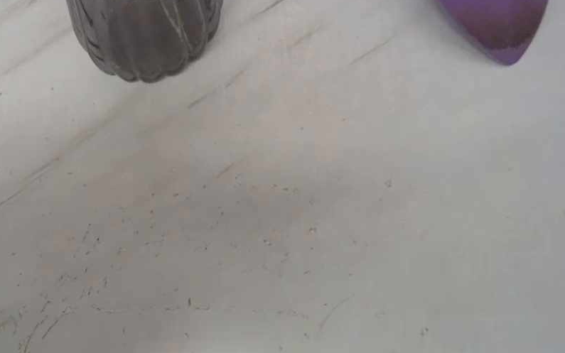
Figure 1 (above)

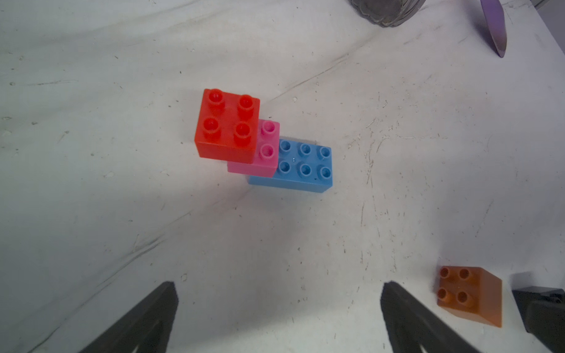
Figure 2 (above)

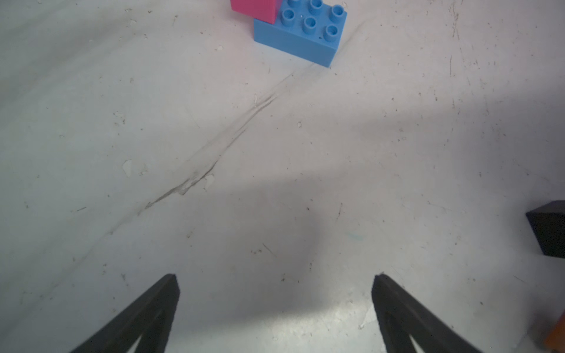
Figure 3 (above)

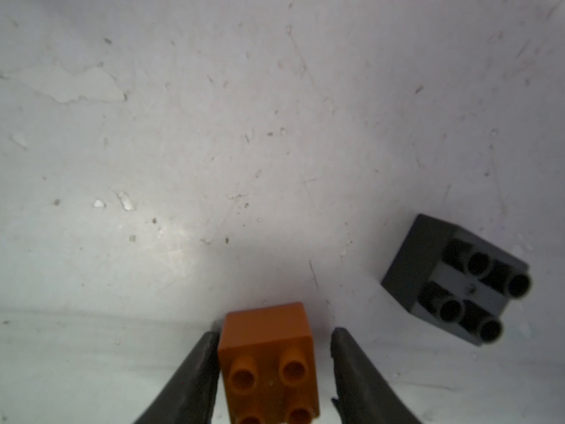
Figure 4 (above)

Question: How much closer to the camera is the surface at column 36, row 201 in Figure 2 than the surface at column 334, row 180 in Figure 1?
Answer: 16.8 cm

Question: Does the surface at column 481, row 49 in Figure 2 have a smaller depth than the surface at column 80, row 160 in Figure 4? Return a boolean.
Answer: false

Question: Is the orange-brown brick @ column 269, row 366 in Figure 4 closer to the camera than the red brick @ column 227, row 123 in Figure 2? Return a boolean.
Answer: true

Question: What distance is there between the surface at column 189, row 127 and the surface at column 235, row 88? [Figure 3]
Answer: 4.4 cm

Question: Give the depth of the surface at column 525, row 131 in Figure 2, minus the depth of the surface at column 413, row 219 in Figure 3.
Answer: 13.0 cm

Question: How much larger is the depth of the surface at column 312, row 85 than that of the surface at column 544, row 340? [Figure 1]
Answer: 6.9 cm

